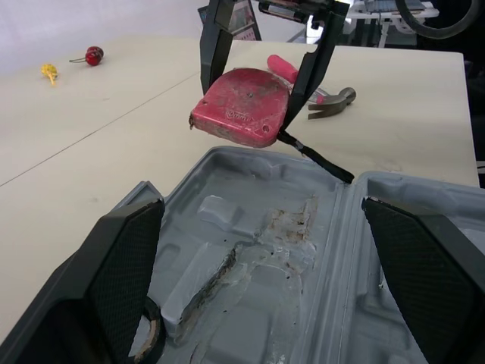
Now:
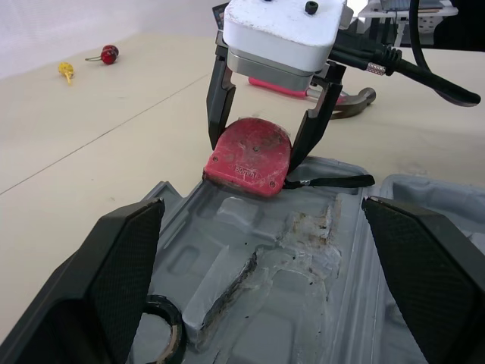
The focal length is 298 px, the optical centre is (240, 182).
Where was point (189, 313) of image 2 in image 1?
[167, 308]
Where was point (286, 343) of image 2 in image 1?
[262, 335]
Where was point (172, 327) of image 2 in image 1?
[151, 322]
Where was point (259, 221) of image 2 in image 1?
[238, 218]
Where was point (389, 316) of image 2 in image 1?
[360, 306]
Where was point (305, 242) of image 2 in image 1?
[283, 238]
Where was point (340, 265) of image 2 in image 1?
[315, 258]
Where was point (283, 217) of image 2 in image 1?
[262, 214]
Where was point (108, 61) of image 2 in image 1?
[93, 63]
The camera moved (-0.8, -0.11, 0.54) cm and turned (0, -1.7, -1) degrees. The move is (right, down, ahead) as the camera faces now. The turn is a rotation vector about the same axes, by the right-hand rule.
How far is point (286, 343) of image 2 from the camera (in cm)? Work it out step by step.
Same point in image 1: (262, 335)
Lens distortion: small
Corrected for the turn = (262, 335) rotated by (0, 1.7, 1) degrees = (268, 336)
Shift in x = 268 - 286 = -18 px
Pixels from centre = 268 - 240 = 28 px
Depth = (focal length * move right - pixels from centre * move ahead) / shift = (298 * (-0.8) - 28 * 0.54) / (-18) = (-238.4 - 15.12) / (-18) = -253.52 / (-18) = 14.1 cm
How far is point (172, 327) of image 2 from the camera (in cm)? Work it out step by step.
Same point in image 1: (151, 322)
Lens distortion: small
Corrected for the turn = (151, 322) rotated by (0, 1.7, 1) degrees = (158, 319)
Shift in x = 158 - 172 = -14 px
Pixels from centre = 158 - 240 = -82 px
Depth = (focal length * move right - pixels from centre * move ahead) / shift = (298 * (-0.8) - (-82) * 0.54) / (-14) = (-238.4 - (-44.28)) / (-14) = -194.12 / (-14) = 13.9 cm
